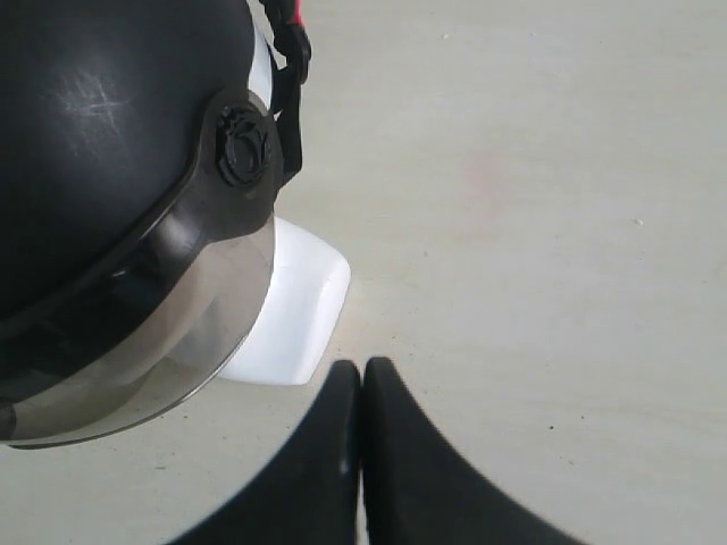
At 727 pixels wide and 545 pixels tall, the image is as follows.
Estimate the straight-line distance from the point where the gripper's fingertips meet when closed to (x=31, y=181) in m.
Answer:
0.127

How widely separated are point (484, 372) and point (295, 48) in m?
0.307

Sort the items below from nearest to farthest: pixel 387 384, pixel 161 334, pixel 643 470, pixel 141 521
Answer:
pixel 387 384 → pixel 161 334 → pixel 643 470 → pixel 141 521

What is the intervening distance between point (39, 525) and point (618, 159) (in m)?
0.615

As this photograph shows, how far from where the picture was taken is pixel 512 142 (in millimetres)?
558

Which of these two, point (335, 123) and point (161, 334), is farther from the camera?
point (335, 123)

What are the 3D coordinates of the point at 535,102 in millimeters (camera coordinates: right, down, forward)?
(177, -148, 572)

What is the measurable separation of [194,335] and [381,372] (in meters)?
0.157

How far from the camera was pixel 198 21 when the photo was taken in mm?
214

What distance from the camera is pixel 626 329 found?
0.460 metres

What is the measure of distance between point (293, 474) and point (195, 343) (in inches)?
7.30

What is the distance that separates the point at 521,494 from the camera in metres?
0.426

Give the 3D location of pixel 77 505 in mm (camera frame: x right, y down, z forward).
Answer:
(-248, 225, 494)

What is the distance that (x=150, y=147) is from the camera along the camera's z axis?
197mm

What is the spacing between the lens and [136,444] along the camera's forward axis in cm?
50.6

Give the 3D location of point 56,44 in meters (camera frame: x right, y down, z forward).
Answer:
(-0.094, -0.063, 0.173)

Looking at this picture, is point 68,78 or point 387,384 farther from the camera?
point 68,78

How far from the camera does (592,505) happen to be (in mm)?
413

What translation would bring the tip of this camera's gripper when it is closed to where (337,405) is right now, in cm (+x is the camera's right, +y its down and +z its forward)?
(-0.3, -0.5, -2.6)

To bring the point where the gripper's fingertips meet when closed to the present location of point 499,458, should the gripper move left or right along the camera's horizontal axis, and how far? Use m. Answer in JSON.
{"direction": "right", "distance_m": 0.108}

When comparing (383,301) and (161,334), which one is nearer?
(161,334)

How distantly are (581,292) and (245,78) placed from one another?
1.172ft

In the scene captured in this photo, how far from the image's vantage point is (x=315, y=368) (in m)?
0.481

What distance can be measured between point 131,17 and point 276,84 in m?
0.097

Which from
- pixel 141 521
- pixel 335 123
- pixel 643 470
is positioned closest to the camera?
pixel 643 470

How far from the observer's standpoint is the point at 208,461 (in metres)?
0.485

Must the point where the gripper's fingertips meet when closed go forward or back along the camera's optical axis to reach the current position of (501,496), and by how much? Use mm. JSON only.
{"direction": "back", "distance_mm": 51}
